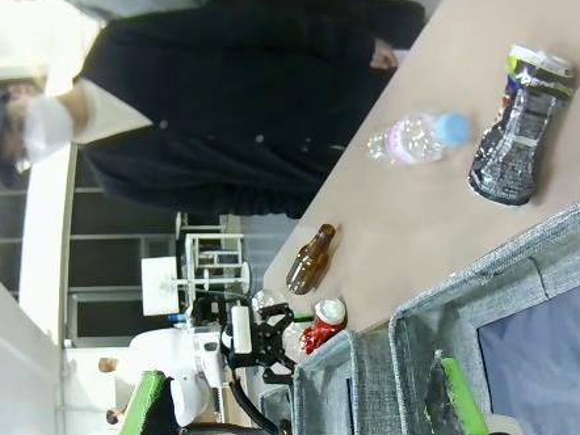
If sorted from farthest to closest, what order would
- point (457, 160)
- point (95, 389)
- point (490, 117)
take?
point (95, 389) > point (457, 160) > point (490, 117)

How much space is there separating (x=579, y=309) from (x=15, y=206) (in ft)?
18.62

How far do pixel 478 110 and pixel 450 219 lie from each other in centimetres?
12.3

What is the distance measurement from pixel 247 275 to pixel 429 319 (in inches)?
185.00

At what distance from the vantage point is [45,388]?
436.7 centimetres

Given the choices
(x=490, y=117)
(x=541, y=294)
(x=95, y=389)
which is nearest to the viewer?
(x=541, y=294)

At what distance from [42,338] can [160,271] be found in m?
1.54

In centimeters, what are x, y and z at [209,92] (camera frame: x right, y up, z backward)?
(-15.9, 25.1, -92.6)

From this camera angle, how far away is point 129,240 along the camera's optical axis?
5.50 meters

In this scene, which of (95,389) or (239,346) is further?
(95,389)

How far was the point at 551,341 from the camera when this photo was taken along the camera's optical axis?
1.119ft

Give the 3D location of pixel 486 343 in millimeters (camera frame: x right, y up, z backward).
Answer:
(188, -118, -421)

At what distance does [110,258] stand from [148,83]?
4.95m

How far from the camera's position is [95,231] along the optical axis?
544.7 cm

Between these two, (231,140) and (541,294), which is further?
(231,140)

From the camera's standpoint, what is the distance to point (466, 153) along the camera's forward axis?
1.565 feet

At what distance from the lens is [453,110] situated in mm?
492

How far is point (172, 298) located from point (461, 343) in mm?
4948

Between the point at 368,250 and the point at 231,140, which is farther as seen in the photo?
the point at 231,140

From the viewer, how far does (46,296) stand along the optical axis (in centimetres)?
489.1

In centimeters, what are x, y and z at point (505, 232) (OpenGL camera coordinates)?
(20.1, -1.1, -41.6)

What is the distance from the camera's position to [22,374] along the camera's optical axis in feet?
12.51

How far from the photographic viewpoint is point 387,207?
64.3 centimetres
